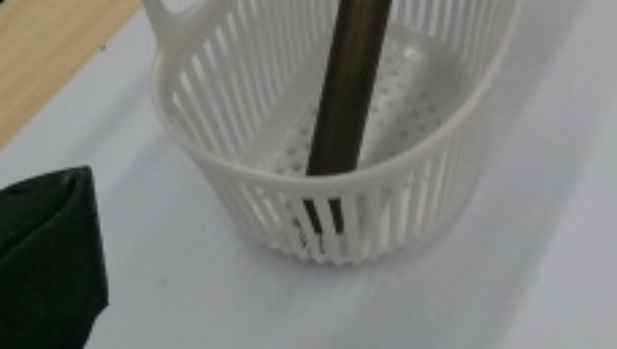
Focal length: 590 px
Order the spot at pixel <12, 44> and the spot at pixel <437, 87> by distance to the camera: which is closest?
That would be the spot at pixel <437, 87>.
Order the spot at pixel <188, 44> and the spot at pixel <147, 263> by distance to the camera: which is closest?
That would be the spot at pixel <188, 44>.
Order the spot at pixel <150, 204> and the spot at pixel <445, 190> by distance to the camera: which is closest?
That would be the spot at pixel <445, 190>.
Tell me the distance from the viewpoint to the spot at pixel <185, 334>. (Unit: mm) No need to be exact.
Roughly 230 millimetres from the viewpoint.
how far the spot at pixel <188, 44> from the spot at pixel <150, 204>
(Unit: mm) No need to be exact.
They're about 96 millimetres apart.
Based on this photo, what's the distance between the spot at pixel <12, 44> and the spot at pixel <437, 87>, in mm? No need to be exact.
Just about 245 millimetres.
